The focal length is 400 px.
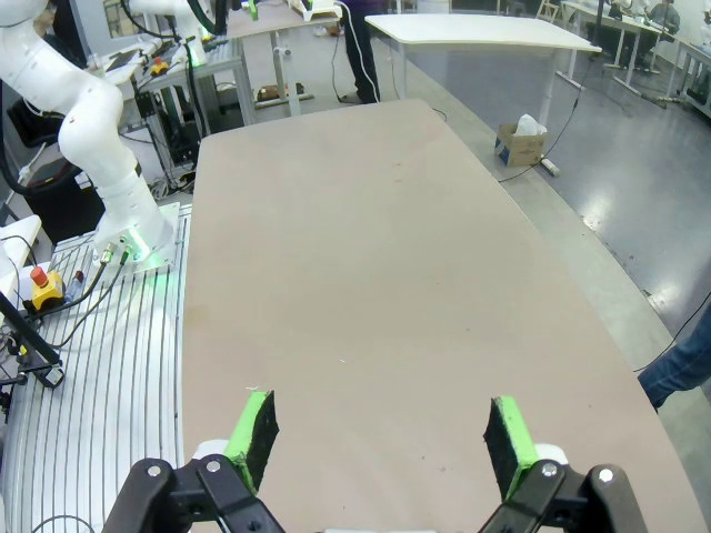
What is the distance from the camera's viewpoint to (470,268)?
600 mm

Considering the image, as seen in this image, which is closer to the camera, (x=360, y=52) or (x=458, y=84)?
(x=360, y=52)

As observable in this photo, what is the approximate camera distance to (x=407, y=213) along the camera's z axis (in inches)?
27.36

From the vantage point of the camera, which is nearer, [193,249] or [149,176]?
[193,249]

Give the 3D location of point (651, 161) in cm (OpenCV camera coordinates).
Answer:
(230.6, -93.3, 241.1)

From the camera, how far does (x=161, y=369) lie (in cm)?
67.3

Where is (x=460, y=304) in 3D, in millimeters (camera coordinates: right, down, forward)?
(148, 34, 556)

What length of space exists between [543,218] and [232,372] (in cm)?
200.5

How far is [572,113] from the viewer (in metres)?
2.912

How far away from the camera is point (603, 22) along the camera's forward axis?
112.37 inches

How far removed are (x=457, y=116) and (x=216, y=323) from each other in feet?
9.454

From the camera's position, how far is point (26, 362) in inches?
22.47

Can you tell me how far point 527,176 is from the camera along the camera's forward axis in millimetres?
2296

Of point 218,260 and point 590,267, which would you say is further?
point 590,267

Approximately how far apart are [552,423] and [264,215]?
1.913 ft

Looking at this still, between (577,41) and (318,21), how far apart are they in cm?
143.6

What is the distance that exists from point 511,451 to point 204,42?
9.624 ft

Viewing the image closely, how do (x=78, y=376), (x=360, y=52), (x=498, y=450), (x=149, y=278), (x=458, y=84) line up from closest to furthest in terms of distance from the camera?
(x=498, y=450), (x=78, y=376), (x=149, y=278), (x=360, y=52), (x=458, y=84)

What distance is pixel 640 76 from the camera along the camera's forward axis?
3693 mm

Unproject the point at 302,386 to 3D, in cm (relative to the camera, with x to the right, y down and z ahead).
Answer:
(-6.8, 13.4, 48.7)

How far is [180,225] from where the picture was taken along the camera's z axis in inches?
36.97

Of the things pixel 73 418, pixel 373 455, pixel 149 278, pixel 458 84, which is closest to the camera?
pixel 373 455

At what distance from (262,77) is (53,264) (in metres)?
3.029
